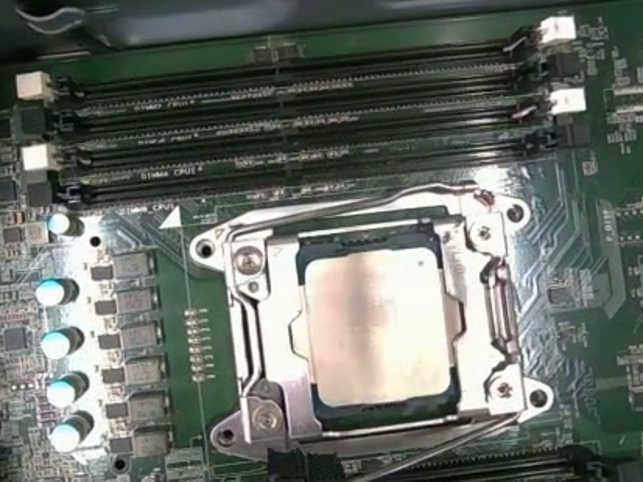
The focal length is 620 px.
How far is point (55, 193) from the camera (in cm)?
16.9
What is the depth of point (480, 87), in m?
0.19
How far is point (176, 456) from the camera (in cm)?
18.4
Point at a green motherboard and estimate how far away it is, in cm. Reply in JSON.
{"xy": [639, 263], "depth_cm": 19.0}
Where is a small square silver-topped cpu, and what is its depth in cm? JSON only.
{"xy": [377, 321], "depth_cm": 17.8}
